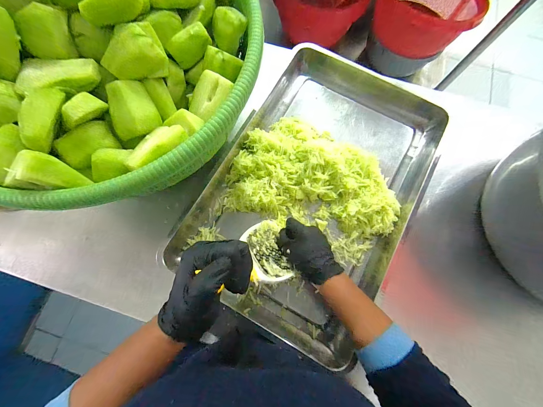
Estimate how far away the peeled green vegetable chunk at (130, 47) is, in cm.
30.5
